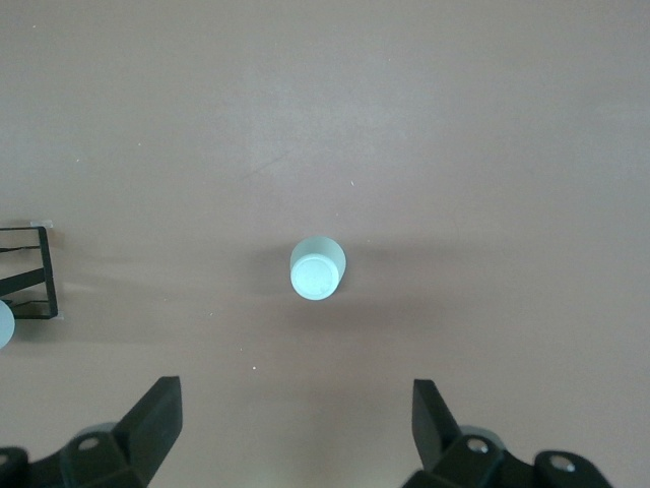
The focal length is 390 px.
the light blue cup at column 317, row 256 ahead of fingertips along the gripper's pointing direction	11.5 inches
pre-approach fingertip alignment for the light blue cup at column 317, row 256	Right: 0.1 inches; up: 0.5 inches
